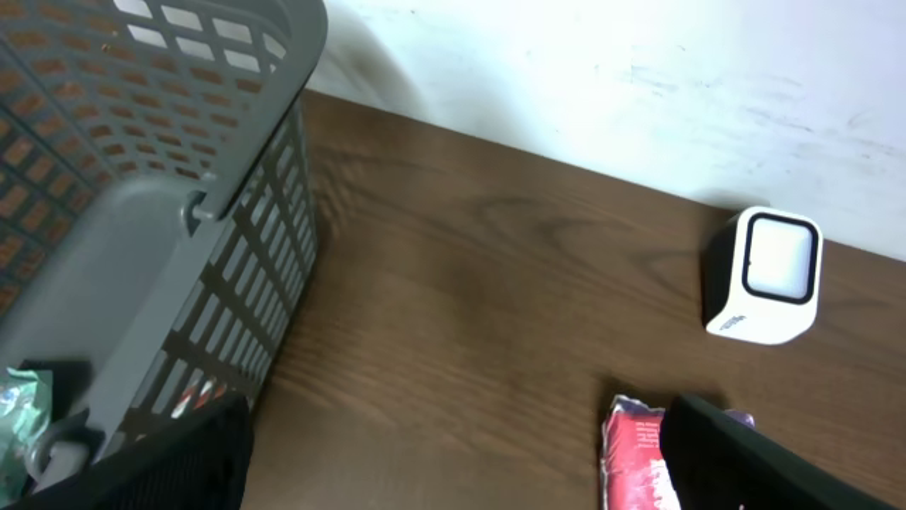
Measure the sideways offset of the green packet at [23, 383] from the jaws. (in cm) 34.1 cm left
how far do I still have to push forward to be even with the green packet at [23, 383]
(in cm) 20.7 cm
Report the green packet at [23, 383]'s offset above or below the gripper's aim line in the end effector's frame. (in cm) 17.6 cm down
